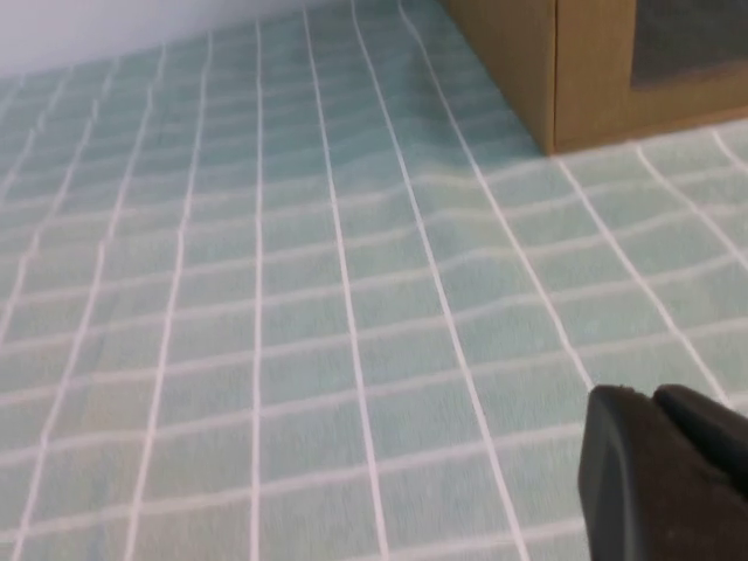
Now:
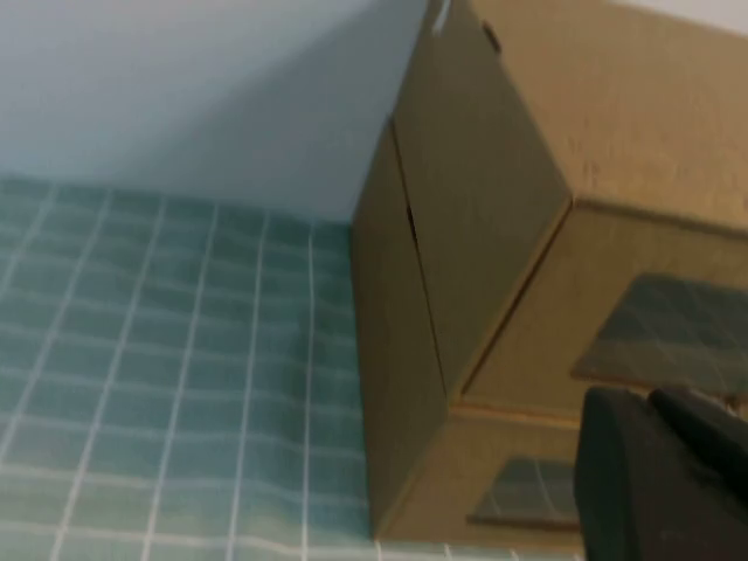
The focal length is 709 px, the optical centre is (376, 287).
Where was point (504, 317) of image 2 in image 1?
out of view
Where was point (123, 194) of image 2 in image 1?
[221, 26]
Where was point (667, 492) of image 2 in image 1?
on the gripper
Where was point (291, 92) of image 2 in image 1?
out of view
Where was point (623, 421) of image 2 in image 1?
on the gripper
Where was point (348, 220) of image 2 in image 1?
out of view
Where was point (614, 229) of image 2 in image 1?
out of view
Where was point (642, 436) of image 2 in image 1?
on the gripper
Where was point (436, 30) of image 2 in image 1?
out of view
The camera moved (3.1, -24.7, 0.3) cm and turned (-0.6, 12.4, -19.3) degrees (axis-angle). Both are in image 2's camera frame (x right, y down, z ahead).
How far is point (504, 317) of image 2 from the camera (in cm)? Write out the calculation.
In image 1: out of view, so can't triangulate
Estimated depth ≈ 33.6 cm
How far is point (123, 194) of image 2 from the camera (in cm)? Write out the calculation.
In image 1: (221, 26)
Lens distortion: small
With the camera's turn undone = (221, 26) rotated by (0.6, -12.4, 19.3) degrees = (158, -64)
Shift in y = -64 - 194 = -258 px
Pixels from centre = -64 - 287 = -351 px
Depth = (focal length * move down - pixels from centre * move ahead) / shift = (709 * (-24.7) - (-351) * 0.3) / (-258) = (-17512.3 - (-105.3)) / (-258) = -17407 / (-258) = 67.5 cm
